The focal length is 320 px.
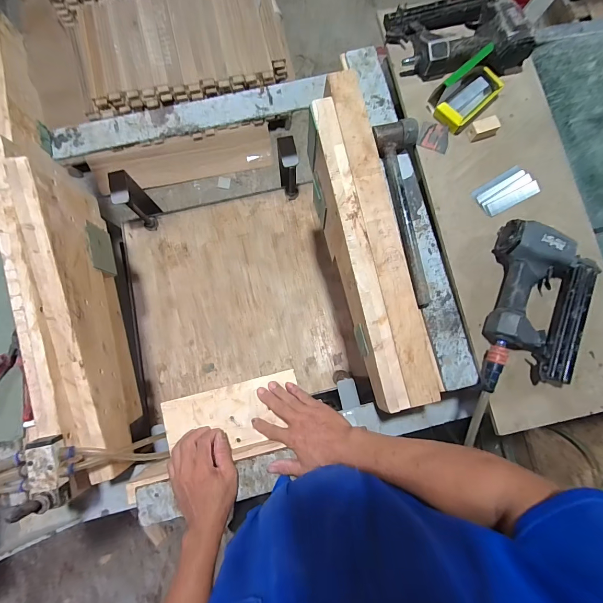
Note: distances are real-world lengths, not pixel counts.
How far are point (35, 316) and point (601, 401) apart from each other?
949mm

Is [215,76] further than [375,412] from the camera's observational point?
Yes

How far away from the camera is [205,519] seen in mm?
463

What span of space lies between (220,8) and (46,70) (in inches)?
35.86

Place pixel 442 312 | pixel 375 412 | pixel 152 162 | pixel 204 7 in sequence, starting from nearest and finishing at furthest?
pixel 442 312 → pixel 375 412 → pixel 204 7 → pixel 152 162

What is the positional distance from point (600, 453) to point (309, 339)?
118.2cm

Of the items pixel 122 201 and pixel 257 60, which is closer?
pixel 122 201

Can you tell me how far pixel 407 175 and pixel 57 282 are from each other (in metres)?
0.64

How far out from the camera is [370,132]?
1.833 ft

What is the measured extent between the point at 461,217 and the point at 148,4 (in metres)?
1.41

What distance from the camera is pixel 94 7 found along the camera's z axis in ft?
3.80

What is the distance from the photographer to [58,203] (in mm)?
572

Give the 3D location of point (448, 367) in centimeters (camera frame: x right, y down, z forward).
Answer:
(25.4, 11.3, 54.8)

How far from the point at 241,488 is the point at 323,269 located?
0.71m

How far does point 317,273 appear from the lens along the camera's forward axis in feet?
3.53

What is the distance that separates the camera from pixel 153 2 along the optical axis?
117.7 centimetres

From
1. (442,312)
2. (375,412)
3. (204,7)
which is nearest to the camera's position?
(442,312)

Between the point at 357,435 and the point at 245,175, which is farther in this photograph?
the point at 245,175

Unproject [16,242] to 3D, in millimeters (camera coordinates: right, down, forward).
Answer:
(-467, -96, 519)

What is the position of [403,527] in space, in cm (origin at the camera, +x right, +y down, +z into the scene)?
(9.4, 21.0, 29.5)

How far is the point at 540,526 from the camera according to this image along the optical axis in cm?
26.5

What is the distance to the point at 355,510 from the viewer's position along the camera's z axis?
1.118ft

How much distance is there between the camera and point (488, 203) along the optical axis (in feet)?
1.88
